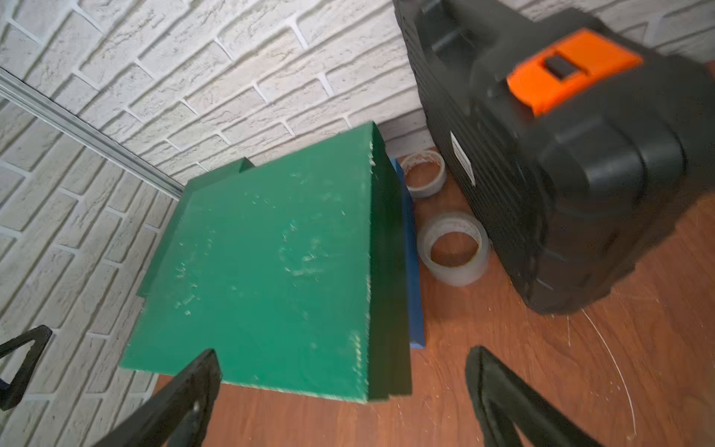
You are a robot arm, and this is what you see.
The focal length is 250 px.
Along the camera's viewing axis, the spot at pixel (222,413) is 485 mm out.
The spot at pixel (640,140) has a depth from the camera of 114 mm.
Of the spot at pixel (640,133) and the spot at pixel (533,81), the one farther from the camera is the spot at pixel (533,81).
Going straight from the spot at pixel (462,163) to the spot at pixel (222,413) covers 595 mm.
Weighing the spot at pixel (462,163) against the spot at pixel (580,430) for camera distance, the nearer is the spot at pixel (580,430).
From the viewpoint of this photo, the spot at pixel (178,205) is 755 mm away.
The spot at pixel (640,140) and the spot at pixel (640,133) sit about 3 mm from each other.
The spot at pixel (580,430) lies at a distance from the spot at pixel (178,205) of about 900 mm.
